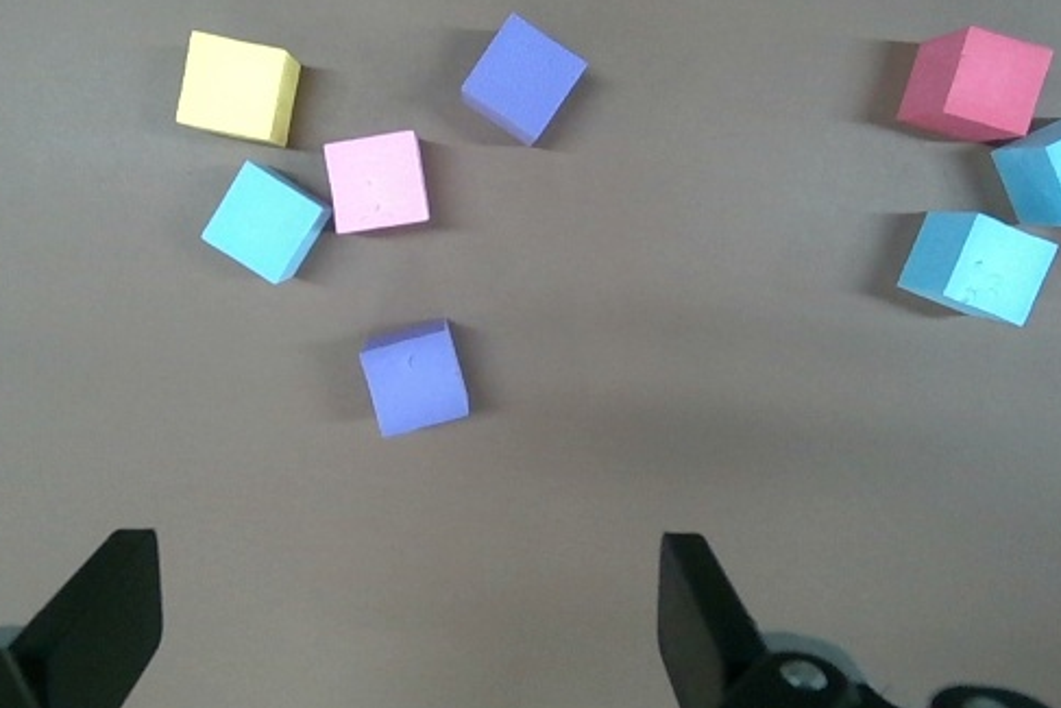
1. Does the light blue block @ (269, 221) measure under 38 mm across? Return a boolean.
false
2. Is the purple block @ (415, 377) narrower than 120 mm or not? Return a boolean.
true
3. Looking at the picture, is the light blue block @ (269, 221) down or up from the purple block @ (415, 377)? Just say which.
up
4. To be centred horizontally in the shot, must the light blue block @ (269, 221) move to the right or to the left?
right
